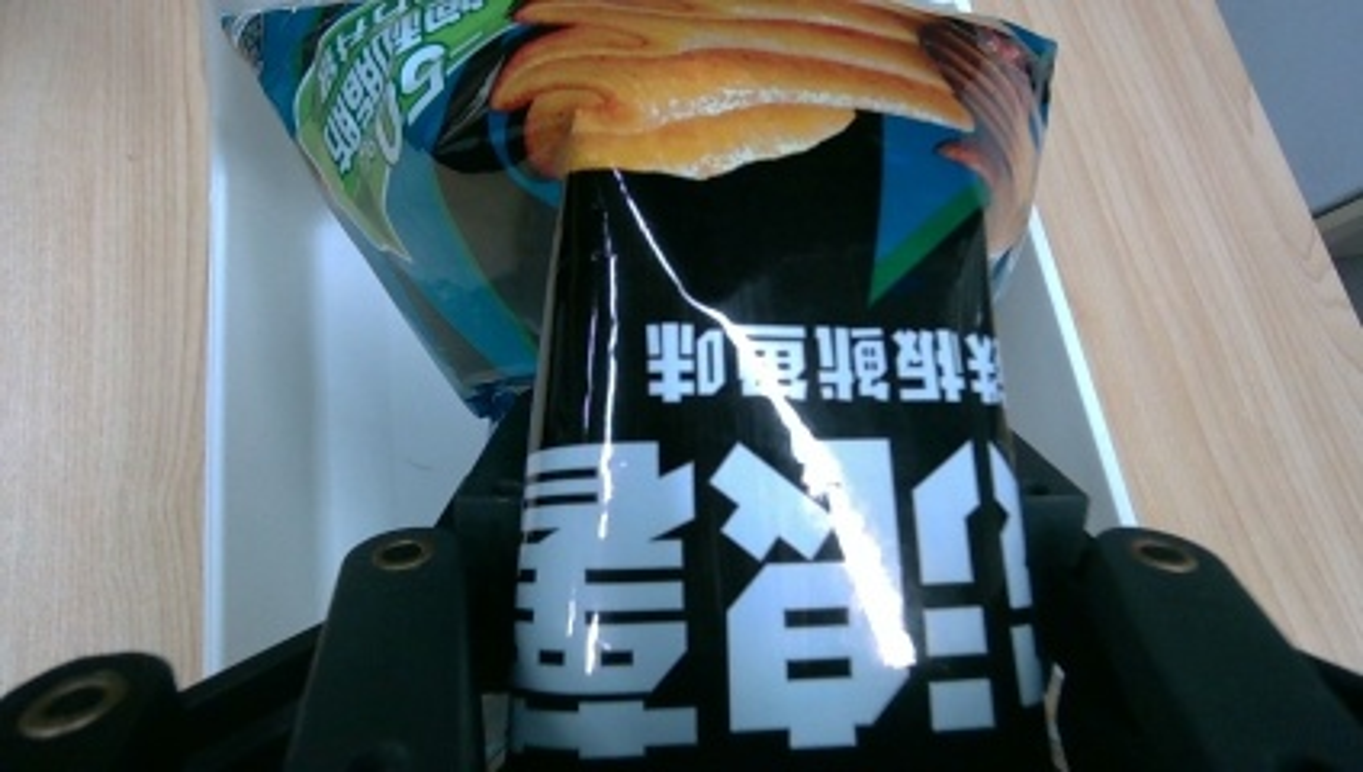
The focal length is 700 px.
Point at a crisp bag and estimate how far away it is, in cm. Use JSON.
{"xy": [773, 590], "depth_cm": 6.1}
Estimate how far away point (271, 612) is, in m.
0.169
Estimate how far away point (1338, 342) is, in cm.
32.7
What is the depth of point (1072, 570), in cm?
7.3
